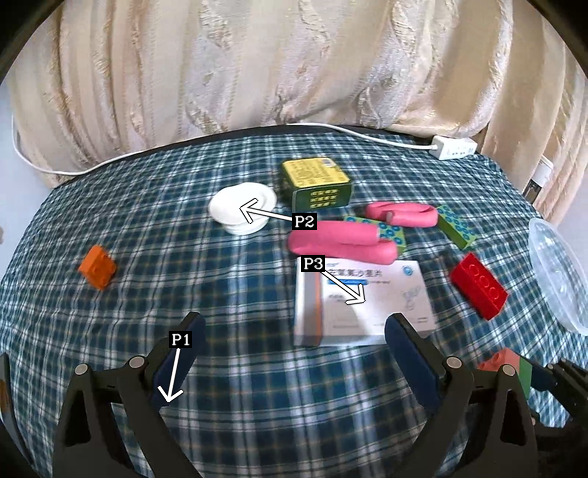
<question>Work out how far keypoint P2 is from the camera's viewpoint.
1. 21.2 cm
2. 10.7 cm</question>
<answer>1</answer>
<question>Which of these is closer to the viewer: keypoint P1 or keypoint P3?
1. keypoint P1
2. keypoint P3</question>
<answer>1</answer>
